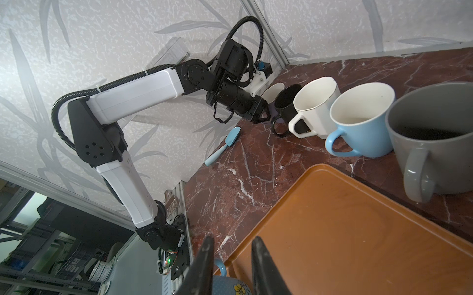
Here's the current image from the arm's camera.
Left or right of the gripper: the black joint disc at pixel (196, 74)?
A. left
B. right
A.

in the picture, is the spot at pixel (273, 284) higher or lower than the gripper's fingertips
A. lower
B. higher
A.

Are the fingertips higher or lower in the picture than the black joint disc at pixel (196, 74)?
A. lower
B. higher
A.

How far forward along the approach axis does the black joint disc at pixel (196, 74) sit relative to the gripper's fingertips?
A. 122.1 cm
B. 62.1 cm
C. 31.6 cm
C.

